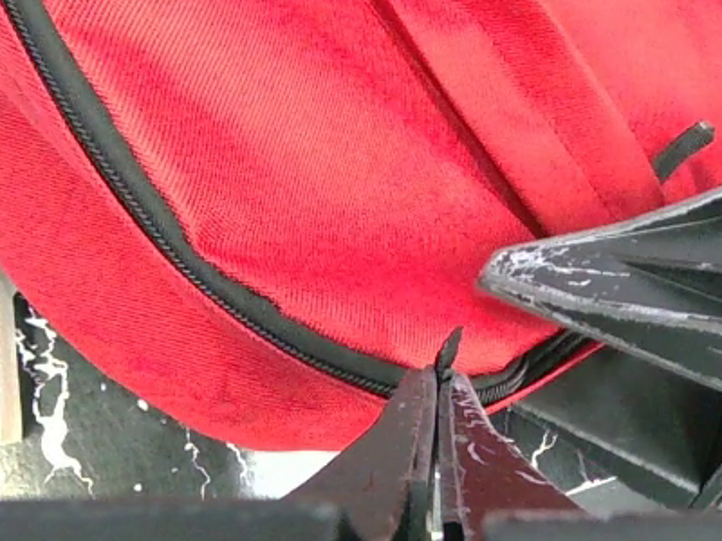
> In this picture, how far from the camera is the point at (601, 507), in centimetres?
31 cm
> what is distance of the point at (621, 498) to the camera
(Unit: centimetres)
31 cm
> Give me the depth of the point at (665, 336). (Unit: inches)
7 in
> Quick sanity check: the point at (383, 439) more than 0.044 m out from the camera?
yes
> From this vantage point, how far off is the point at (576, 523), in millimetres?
32 mm
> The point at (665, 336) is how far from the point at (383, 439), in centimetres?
10 cm
